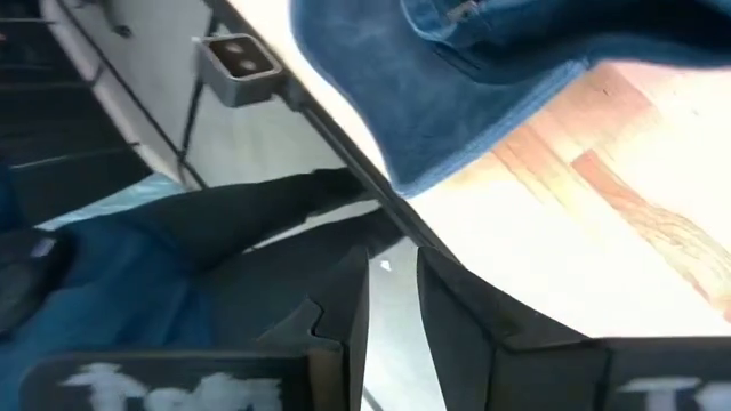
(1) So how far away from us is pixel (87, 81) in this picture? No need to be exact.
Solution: ~2.44 metres.
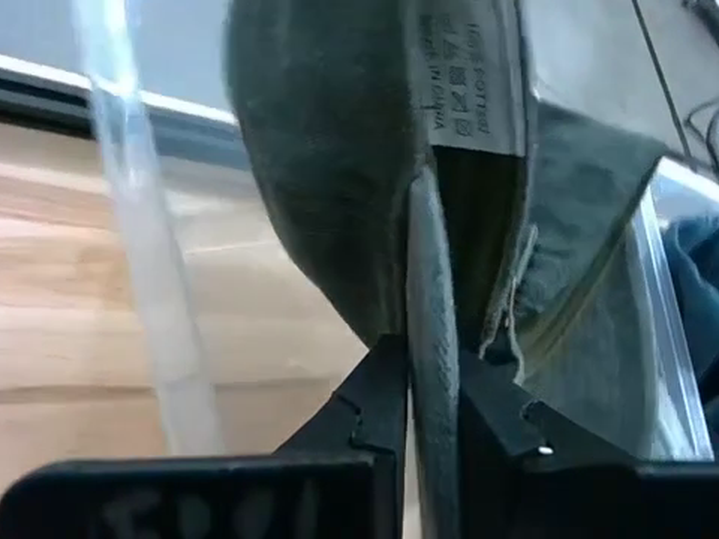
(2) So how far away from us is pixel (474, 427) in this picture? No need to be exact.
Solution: ~0.07 metres.
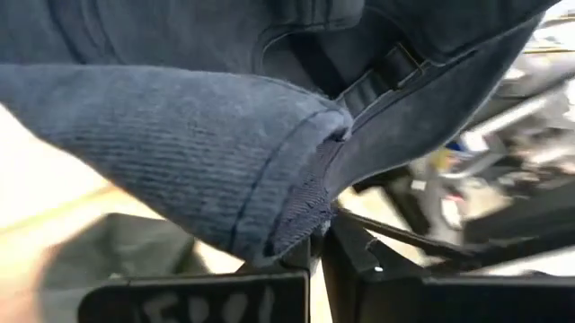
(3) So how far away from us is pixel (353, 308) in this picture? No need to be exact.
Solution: ~0.06 metres.
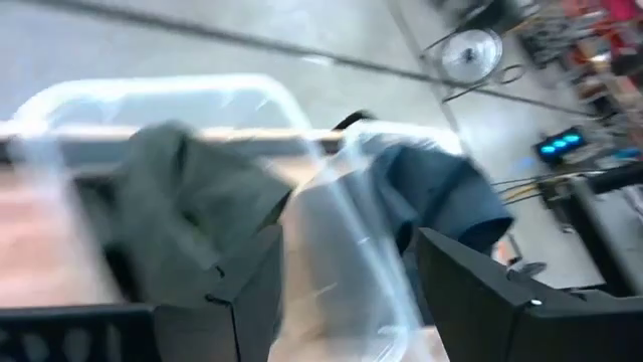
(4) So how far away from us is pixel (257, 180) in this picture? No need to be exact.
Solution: ~0.29 metres.
